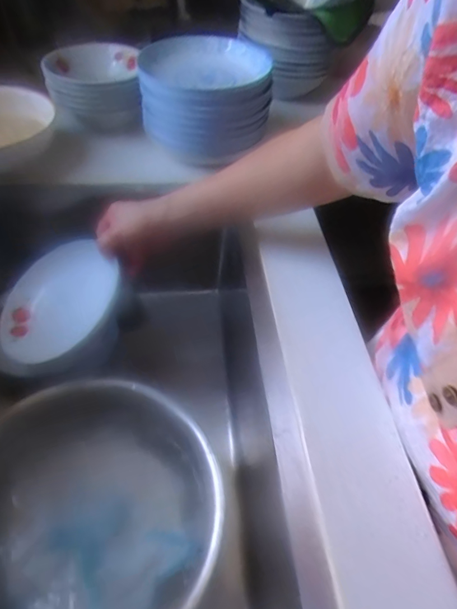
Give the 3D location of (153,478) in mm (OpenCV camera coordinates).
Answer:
(-85, 195, 463)

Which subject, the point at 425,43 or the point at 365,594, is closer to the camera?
the point at 425,43

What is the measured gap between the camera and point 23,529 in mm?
405

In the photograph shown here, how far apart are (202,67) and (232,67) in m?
0.054

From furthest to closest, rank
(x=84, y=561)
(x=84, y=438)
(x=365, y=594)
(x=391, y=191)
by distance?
1. (x=84, y=438)
2. (x=84, y=561)
3. (x=391, y=191)
4. (x=365, y=594)

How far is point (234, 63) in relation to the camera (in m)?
0.554

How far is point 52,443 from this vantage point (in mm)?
448

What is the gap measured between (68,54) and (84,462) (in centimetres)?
54.7

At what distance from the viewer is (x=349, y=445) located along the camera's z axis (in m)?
0.343

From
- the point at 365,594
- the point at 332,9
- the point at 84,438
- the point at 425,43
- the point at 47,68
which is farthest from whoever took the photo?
the point at 332,9

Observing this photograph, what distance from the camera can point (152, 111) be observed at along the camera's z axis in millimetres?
534

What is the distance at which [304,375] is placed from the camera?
388 mm

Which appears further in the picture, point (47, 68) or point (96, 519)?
point (47, 68)

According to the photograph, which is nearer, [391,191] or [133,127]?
[391,191]

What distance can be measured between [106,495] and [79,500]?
0.090ft

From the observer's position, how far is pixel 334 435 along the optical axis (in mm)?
347

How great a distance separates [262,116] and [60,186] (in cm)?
28.4

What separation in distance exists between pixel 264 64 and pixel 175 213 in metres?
0.282

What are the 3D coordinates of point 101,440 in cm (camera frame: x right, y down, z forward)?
(-14.4, 15.4, 46.7)

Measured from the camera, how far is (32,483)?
0.427 m

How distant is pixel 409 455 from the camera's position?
0.332 m

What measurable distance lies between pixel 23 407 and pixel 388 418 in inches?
14.54

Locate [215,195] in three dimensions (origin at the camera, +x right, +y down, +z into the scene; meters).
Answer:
(-0.014, -0.116, 0.440)
